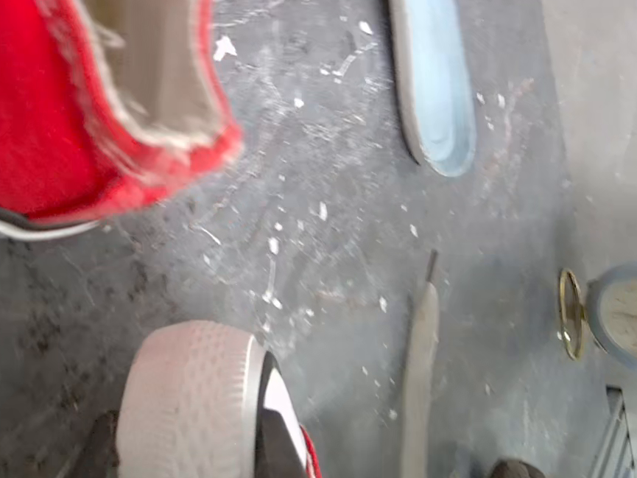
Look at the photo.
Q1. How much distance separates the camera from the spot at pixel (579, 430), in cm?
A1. 53.5 cm.

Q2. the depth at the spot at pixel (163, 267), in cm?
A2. 14.9 cm.

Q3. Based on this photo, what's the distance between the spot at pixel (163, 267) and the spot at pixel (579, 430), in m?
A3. 0.489 m.

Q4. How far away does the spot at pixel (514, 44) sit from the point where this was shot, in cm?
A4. 47.2 cm.

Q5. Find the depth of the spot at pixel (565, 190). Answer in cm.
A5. 57.4 cm.

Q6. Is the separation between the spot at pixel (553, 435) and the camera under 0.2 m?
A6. No.

